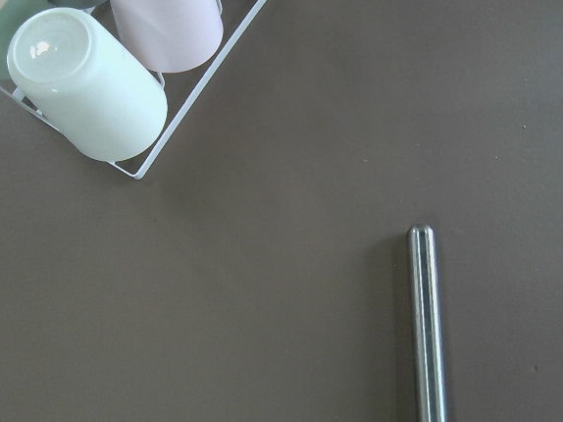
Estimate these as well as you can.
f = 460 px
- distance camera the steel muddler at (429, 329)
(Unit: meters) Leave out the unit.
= 0.381
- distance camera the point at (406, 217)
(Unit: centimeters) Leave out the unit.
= 41.2
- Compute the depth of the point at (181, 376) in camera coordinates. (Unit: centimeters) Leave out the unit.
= 39.1
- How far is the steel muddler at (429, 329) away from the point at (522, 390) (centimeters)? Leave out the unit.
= 10.6
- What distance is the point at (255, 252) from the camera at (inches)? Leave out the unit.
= 16.0
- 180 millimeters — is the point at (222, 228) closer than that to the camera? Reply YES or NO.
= NO
